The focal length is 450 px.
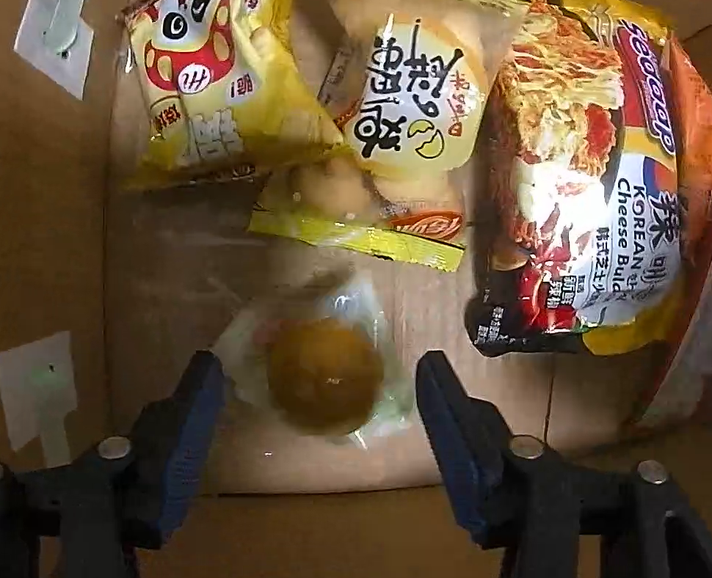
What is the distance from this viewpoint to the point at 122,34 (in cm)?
15.1

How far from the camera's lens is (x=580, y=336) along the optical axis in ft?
0.60

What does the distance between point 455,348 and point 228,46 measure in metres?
0.15

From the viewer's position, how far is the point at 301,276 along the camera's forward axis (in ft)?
0.58

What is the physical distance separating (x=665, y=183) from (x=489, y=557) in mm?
162

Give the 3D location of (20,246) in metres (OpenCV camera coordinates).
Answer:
(-0.098, -0.010, 0.105)

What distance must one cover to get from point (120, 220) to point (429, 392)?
0.14 m

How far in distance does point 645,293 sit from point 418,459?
0.411 feet

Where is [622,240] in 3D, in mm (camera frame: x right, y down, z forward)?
(109, -17, 160)

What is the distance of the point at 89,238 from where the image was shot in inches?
5.84

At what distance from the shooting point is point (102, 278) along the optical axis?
16.0 cm

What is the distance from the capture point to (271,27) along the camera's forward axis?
0.13 metres

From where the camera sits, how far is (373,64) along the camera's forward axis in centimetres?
12.6

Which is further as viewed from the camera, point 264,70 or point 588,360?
point 588,360

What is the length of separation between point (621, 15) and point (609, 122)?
6.5 cm

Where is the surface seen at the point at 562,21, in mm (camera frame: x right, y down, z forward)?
(94, -113, 158)

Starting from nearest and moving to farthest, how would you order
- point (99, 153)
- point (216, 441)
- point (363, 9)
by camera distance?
point (363, 9) < point (99, 153) < point (216, 441)

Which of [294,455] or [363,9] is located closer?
[363,9]

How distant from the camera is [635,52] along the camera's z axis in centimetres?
15.5

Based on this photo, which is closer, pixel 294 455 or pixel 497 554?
pixel 497 554

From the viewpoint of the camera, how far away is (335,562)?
139mm

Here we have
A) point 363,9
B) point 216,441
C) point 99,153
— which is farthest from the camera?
point 216,441

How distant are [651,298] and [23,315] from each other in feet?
0.80
